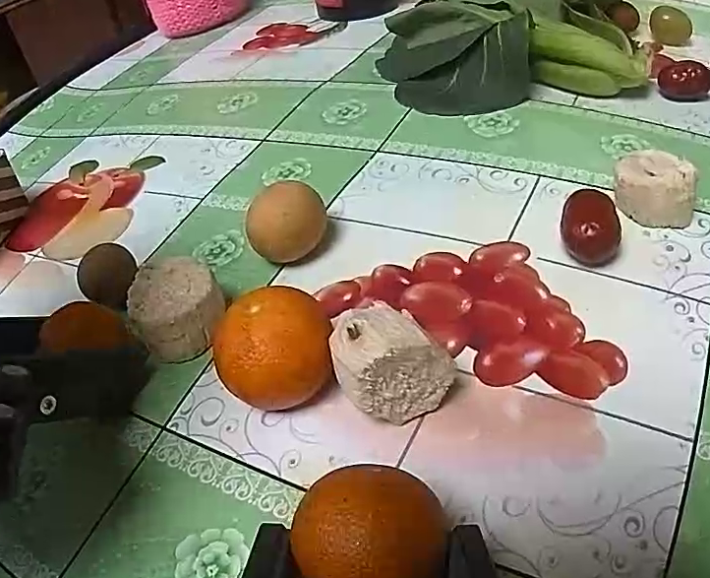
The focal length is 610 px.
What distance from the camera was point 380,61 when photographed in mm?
310

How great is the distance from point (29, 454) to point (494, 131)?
0.21 meters

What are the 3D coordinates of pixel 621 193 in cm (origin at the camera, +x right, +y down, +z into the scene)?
(8.8, -3.4, 18.7)

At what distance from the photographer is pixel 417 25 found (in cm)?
29.6

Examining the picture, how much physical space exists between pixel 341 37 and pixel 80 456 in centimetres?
29.5

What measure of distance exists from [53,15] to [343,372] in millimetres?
1587

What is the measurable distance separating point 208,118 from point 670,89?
0.23 meters

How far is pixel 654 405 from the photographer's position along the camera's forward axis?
13.8 cm

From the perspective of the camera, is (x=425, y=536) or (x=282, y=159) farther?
(x=282, y=159)

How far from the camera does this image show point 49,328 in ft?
0.55

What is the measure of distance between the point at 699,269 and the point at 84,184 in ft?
0.90

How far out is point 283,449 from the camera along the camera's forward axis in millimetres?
149

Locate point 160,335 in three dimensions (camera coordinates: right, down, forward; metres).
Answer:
(-0.057, 0.012, 0.172)

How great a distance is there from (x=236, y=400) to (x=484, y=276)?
0.267 ft

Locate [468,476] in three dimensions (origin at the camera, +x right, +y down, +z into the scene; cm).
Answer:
(2.7, 4.3, 13.4)

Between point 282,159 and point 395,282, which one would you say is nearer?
point 395,282

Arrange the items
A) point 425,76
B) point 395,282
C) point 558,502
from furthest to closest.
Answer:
point 425,76
point 395,282
point 558,502

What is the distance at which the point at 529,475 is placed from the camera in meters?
0.13

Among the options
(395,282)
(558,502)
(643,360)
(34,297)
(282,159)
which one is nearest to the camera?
(558,502)

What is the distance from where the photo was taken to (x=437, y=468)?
137 mm

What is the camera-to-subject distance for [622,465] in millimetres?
128

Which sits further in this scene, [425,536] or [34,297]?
[34,297]

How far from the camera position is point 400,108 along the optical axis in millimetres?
268
